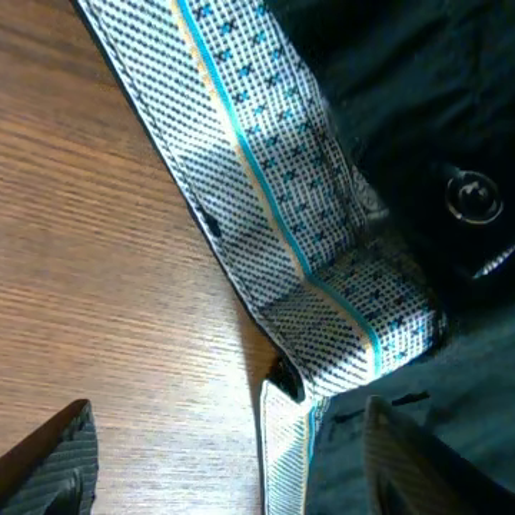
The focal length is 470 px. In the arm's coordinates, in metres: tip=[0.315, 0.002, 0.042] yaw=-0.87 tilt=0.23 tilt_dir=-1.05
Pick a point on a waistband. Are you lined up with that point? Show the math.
Waistband: pixel (291, 215)
Where the gripper would land: (190, 284)
Error right in the picture ≈ 0.029 m
Error up in the picture ≈ 0.022 m
Picture right, in the arm's axes = (cos(yaw), sin(yaw)) = (cos(-0.87), sin(-0.87)) = (0.645, -0.764)
Picture up, in the arm's axes = (-sin(yaw), cos(yaw)) = (0.764, 0.645)
Move = error right * picture right + error up * picture up = 0.029 * (0.645, -0.764) + 0.022 * (0.764, 0.645) = (0.036, -0.008) m
New position = tip + move = (0.315, 0.002) + (0.036, -0.008) = (0.351, -0.006) m
Length of the move = sqrt(0.036^2 + (-0.008)^2) = 0.037 m
Lined up (within 0.02 m)? 0.037 >= 0.02, so no
